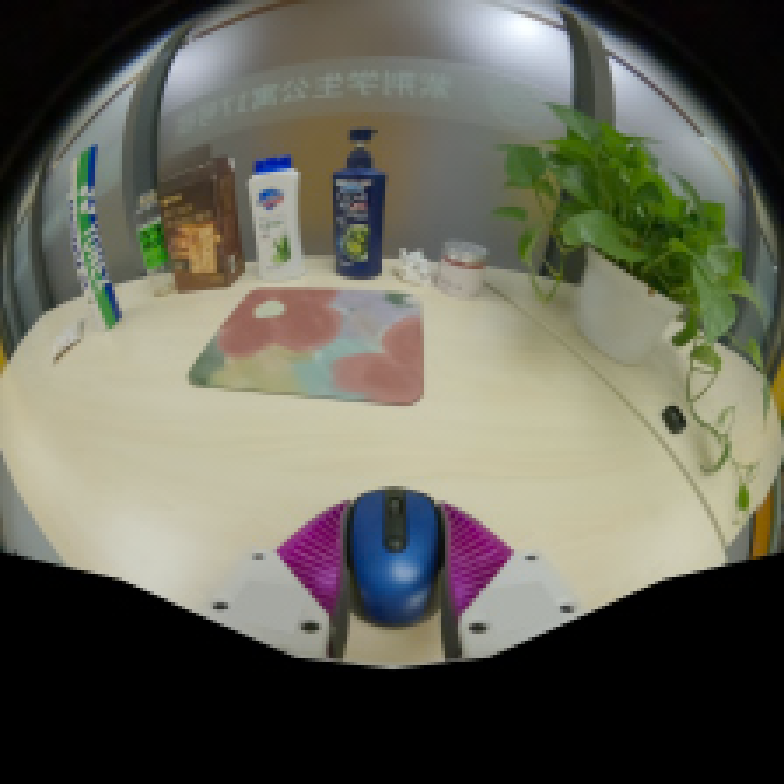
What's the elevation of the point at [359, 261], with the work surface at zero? 3 cm
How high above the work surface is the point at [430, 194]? 11 cm
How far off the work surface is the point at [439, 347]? 0 cm
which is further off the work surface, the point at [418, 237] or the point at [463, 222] The point at [463, 222]
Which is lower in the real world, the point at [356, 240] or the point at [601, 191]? The point at [356, 240]
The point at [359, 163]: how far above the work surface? 18 cm
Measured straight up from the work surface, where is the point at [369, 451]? 0 cm
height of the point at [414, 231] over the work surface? 3 cm
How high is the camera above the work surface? 21 cm
